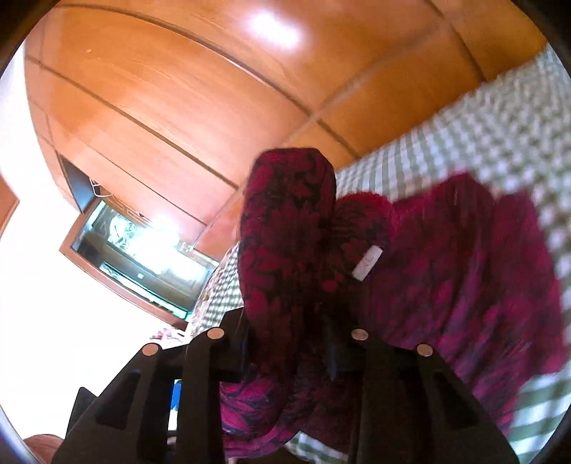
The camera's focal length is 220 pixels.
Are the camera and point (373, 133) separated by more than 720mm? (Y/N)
N.
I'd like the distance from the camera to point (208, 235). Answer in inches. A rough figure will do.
Approx. 41in.
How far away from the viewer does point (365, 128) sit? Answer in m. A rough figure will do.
Approx. 0.44m.
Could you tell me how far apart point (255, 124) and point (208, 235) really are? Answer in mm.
Approx. 670mm.
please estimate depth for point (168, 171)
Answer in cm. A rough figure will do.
Approx. 71cm.
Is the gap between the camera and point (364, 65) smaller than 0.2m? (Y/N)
N.
